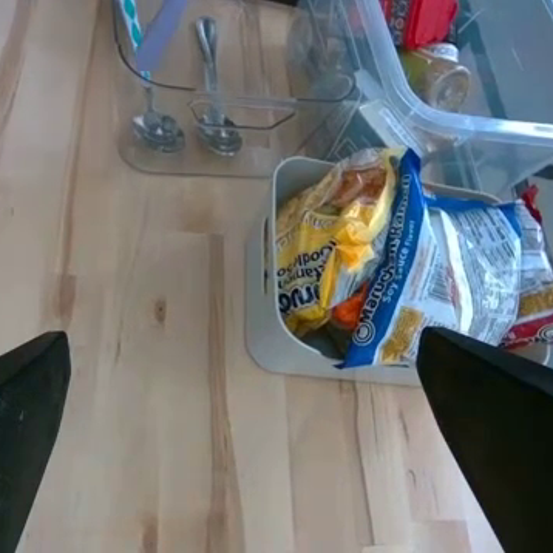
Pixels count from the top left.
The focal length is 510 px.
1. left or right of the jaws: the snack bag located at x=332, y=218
Right, I think.
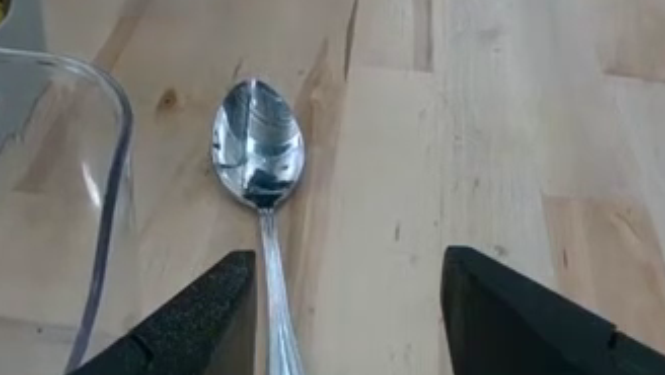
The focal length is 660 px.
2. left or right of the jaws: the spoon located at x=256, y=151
Left, I think.
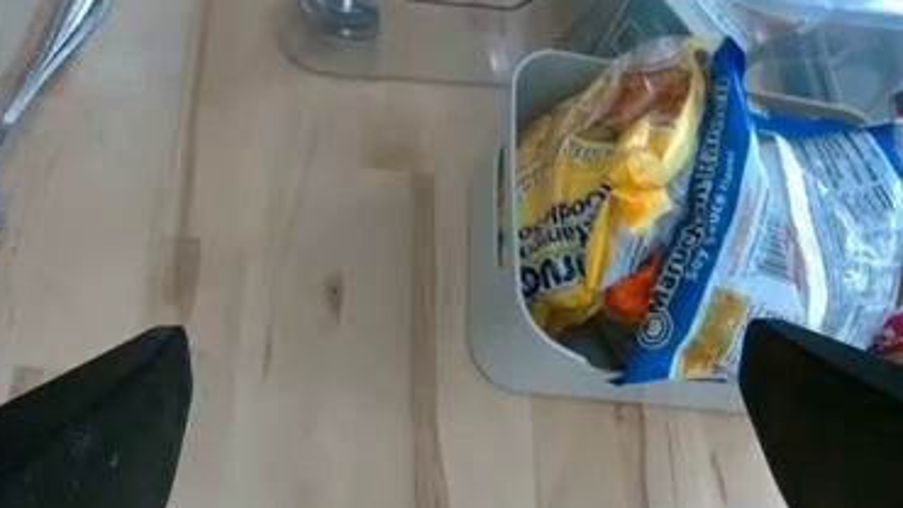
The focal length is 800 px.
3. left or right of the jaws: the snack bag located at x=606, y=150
Right, I think.
